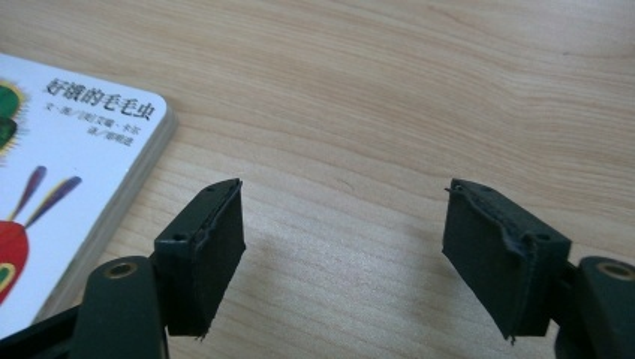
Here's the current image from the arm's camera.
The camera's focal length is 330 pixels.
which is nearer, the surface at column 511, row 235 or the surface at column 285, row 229 surface at column 511, row 235
